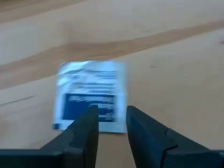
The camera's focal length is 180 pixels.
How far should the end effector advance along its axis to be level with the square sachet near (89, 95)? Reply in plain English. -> Along the gripper's pointing direction, the square sachet near (89, 95) lies ahead of the fingertips by 1.9 centimeters.
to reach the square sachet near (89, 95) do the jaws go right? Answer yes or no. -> No.
